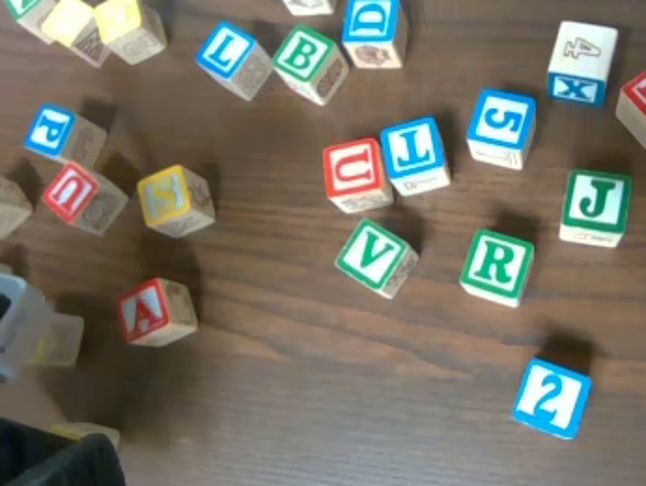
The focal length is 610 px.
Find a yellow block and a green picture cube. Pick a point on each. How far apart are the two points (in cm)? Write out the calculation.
Yellow block: pixel (120, 10), depth ≈ 38.9 cm
Green picture cube: pixel (497, 266), depth ≈ 30.0 cm
Difference across the image ≈ 28.1 cm
Depth difference = 38.9 − 30.0 = 8.9 cm
Total distance = √(difference across the image² + depth difference²) = √(28.1² + 8.9²) = 29.5 cm
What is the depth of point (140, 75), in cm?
41.1
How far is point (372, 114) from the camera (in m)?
0.367
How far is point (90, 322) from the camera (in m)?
0.378
